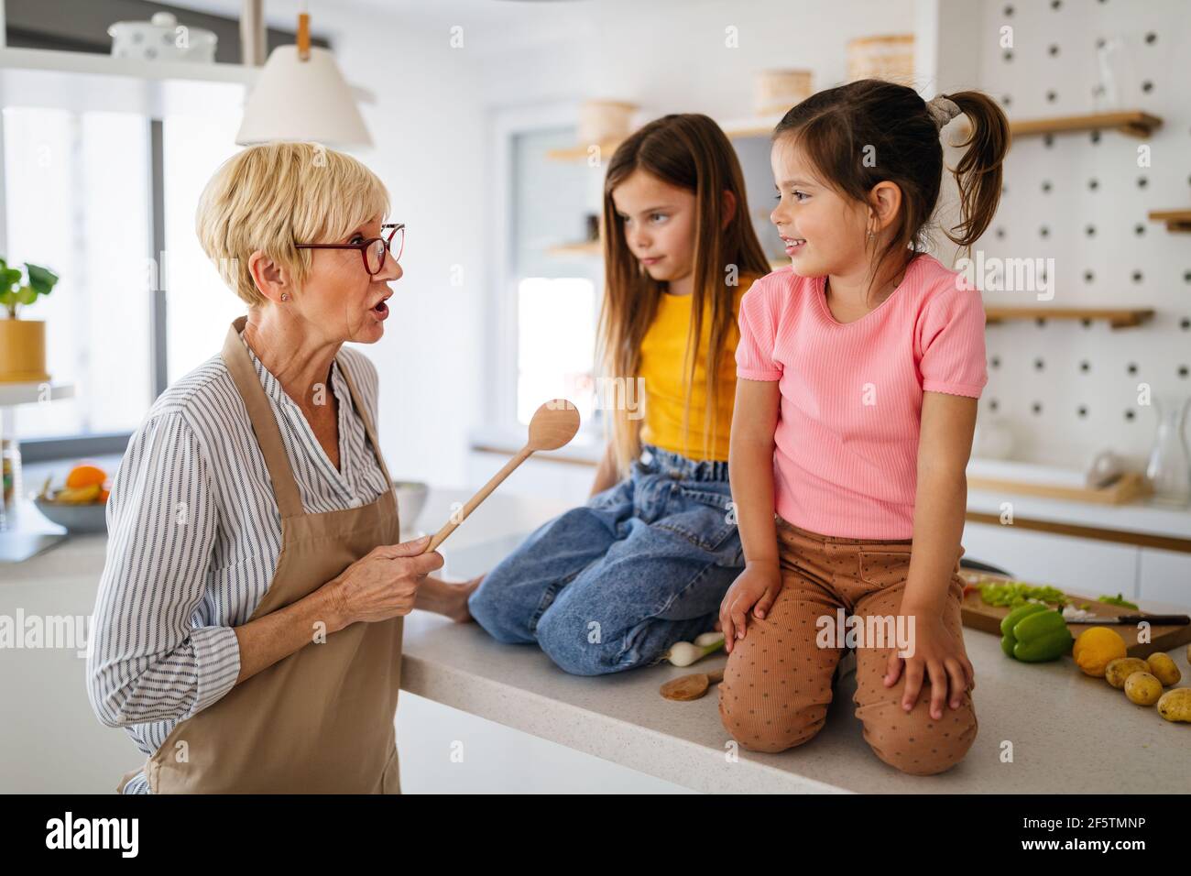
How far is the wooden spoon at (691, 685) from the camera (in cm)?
123.0
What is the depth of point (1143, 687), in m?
1.18
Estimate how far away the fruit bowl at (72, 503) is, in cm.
189.5
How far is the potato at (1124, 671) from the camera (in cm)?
122.8
